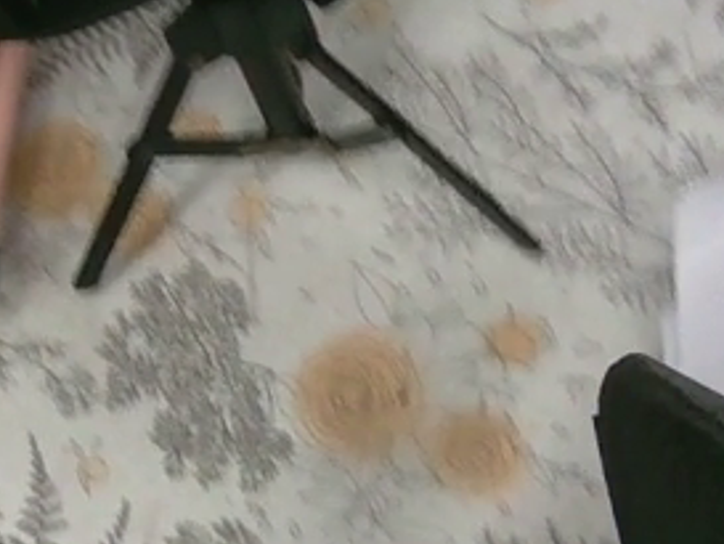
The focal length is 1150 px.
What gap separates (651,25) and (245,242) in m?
0.159

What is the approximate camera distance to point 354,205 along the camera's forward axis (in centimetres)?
39.8

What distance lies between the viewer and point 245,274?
0.396 metres

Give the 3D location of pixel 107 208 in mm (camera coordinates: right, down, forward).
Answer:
(-93, -23, 411)

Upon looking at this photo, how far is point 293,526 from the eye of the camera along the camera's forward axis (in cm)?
36.5

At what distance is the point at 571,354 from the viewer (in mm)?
369

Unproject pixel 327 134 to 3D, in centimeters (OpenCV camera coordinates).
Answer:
(-1.3, -4.9, 40.8)

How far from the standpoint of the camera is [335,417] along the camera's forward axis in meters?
0.374

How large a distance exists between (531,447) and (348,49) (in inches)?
6.22

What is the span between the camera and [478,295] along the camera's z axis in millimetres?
380

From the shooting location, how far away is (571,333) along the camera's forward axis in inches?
14.59

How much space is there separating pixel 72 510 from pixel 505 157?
7.39 inches

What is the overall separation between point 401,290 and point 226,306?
6.0cm

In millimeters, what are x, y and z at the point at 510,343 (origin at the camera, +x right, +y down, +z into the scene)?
(46, 23, 373)

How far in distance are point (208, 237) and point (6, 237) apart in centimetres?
7.8

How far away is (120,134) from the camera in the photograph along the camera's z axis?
0.424 meters

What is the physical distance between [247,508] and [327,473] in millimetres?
28

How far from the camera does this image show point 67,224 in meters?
0.415
